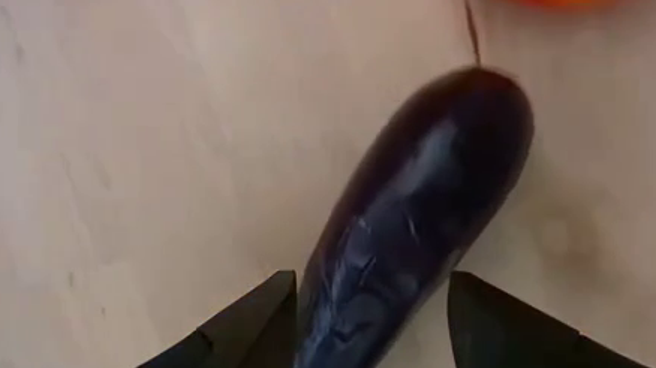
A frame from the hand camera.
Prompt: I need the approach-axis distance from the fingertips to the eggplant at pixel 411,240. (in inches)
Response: 1.1

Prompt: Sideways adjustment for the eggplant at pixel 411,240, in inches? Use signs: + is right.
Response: 0.5

